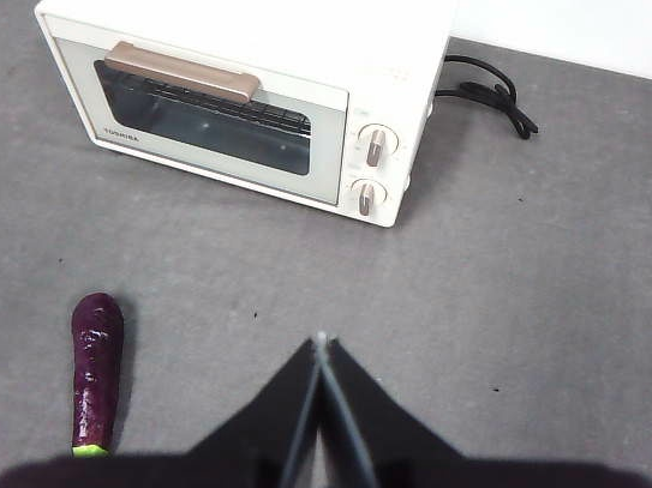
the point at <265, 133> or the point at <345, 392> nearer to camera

The nearer one is the point at <345, 392>.

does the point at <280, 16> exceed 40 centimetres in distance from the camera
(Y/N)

Y

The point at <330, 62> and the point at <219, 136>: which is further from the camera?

The point at <219, 136>, by depth.

